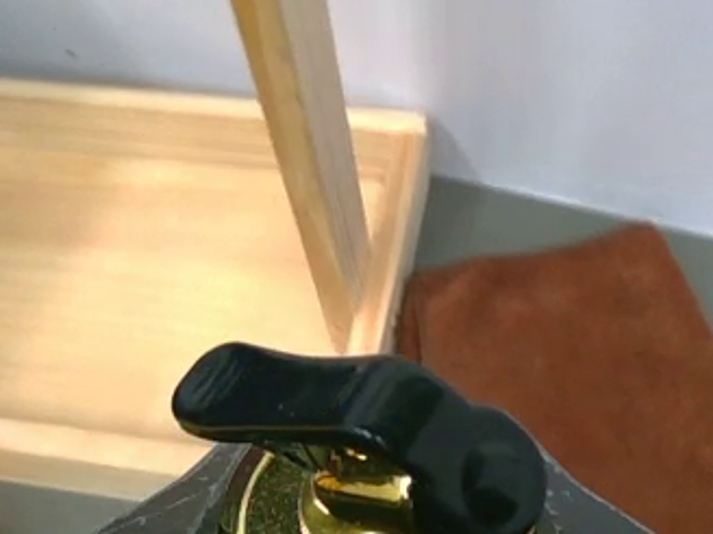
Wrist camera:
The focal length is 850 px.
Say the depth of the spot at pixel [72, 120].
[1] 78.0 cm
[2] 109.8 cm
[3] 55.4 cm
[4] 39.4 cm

3

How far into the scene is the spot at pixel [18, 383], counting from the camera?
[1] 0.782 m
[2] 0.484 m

2

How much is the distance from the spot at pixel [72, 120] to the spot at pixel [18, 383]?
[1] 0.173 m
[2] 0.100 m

1

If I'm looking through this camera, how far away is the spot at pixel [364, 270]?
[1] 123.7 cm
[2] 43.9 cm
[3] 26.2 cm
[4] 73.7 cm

2

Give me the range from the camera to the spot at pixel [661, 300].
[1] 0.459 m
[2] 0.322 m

1

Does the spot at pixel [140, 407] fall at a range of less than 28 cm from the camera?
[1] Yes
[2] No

2

